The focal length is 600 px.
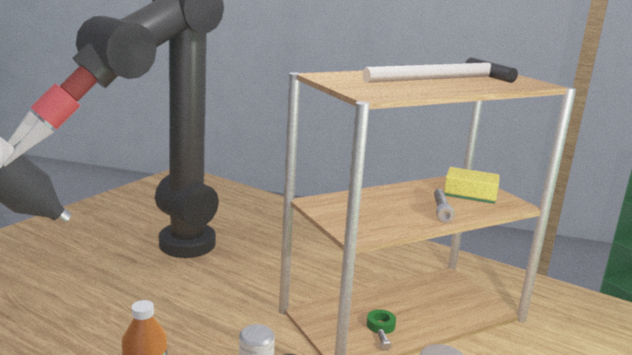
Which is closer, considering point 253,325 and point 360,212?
point 253,325

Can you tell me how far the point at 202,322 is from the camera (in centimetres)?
114.0

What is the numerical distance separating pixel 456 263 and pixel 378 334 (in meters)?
0.355

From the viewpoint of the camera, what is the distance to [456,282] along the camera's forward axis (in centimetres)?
132.2

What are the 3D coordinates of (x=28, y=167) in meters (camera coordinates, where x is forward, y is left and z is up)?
(1.049, 0.504, 0.018)

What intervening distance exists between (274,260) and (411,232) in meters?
0.472

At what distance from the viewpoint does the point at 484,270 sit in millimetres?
1403

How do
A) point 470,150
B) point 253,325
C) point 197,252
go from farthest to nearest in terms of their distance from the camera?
point 197,252
point 470,150
point 253,325

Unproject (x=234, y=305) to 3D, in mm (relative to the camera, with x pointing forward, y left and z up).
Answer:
(1201, 164, -257)

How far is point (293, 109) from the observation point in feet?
3.393

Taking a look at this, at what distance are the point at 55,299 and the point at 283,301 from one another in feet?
1.484

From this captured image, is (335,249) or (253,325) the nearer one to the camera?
(253,325)

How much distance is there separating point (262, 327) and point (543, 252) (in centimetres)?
215.9

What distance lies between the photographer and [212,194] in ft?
4.481

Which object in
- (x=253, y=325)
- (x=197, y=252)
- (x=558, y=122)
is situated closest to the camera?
(x=253, y=325)

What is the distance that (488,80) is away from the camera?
1.069 m

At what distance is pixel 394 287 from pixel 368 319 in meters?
0.170

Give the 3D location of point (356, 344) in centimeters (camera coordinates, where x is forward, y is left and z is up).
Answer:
(108.9, -7.4, -30.4)

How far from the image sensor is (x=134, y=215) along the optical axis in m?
1.569

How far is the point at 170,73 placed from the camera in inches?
49.82

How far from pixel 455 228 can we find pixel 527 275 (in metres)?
0.250

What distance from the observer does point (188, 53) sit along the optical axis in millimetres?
1237

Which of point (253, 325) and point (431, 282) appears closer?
point (253, 325)
